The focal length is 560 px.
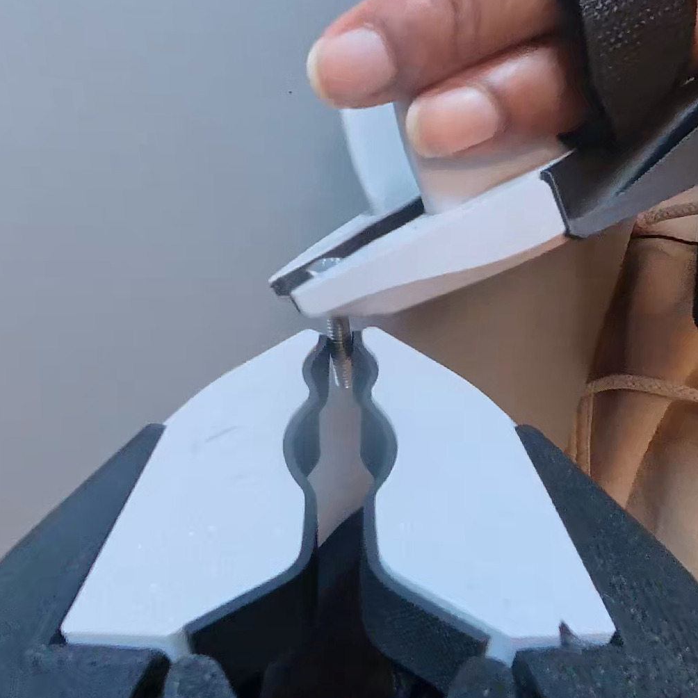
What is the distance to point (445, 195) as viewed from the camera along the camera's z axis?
0.380 feet

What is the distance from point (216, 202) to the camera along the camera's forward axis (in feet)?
0.60

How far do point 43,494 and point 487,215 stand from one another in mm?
152

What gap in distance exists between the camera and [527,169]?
11.5 cm

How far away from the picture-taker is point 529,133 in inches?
4.31

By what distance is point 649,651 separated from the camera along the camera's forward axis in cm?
6.1

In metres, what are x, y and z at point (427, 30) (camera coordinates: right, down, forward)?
(0.013, -0.055, 0.099)

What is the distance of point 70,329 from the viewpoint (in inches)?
6.55

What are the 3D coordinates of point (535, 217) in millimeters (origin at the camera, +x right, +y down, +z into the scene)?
(37, -26, 113)

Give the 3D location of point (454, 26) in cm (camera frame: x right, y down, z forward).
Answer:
(1.8, -5.5, 9.9)

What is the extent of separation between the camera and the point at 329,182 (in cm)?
20.4

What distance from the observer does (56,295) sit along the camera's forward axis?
0.534 ft

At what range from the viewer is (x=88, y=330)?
16.9 cm
